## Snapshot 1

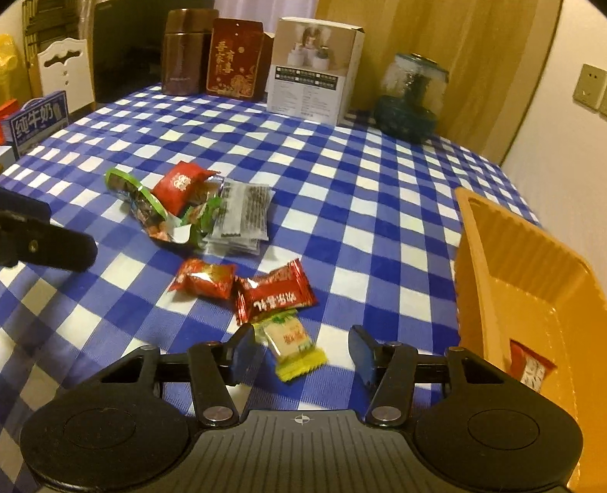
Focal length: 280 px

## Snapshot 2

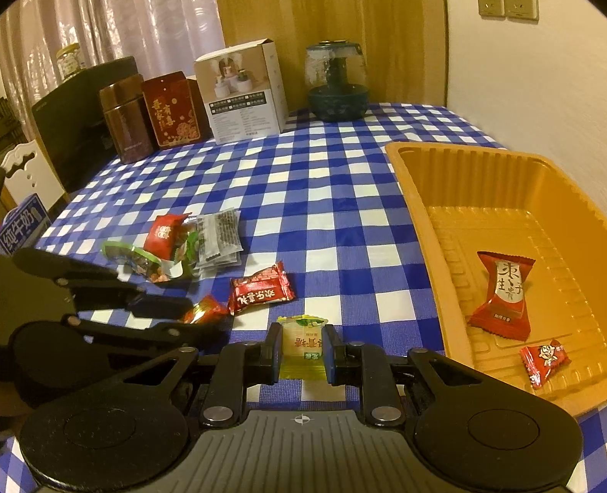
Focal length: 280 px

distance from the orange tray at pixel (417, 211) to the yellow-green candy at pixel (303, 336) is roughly 11.5 cm
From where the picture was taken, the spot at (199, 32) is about 108.6 cm away.
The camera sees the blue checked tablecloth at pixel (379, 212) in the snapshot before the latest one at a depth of 29.9 cm.
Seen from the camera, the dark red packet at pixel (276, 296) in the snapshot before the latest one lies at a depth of 18.3 cm.
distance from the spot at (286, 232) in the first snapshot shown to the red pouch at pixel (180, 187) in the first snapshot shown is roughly 10.6 cm
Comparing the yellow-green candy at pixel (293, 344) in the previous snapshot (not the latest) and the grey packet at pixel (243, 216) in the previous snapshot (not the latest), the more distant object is the grey packet.
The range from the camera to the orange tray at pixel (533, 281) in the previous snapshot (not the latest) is 23.9 cm.
